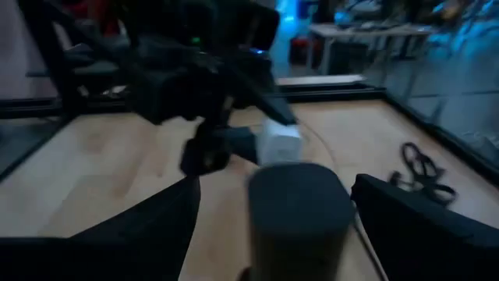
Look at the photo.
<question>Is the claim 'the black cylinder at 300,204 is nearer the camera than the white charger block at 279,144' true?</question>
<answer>yes</answer>
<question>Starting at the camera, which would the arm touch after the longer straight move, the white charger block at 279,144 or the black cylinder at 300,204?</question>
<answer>the white charger block</answer>
